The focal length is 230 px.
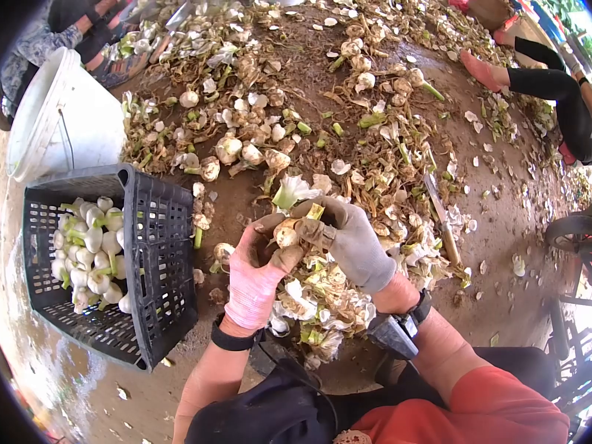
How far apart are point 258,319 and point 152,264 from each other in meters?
0.194

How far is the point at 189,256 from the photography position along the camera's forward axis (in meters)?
0.450

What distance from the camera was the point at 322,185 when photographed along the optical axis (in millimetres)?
462

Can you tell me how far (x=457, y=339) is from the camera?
0.226 meters

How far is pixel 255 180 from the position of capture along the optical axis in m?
0.470

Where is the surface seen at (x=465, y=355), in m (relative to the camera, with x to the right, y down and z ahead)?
(0.215, 0.176, 0.193)

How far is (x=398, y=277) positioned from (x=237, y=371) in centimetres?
23.4

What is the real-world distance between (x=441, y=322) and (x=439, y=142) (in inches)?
18.98

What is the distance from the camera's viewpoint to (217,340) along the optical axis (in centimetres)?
23.7

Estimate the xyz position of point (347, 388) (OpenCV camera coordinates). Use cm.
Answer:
(12.7, 44.1, 46.8)

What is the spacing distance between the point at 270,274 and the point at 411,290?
0.168m

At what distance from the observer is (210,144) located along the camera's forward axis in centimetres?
46.6

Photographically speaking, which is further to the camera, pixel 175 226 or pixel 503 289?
pixel 503 289

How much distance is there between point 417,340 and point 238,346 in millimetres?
228

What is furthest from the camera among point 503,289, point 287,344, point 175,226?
point 503,289

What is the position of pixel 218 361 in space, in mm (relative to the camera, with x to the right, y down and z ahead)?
(-100, 173, 233)

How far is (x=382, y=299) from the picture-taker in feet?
0.812

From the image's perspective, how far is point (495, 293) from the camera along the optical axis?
0.511 m

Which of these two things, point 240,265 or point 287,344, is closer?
point 240,265

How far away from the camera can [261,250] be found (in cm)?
28.6

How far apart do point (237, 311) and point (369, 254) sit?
6.28 inches

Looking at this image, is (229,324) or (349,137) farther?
(349,137)

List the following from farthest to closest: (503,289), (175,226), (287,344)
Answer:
(503,289), (287,344), (175,226)
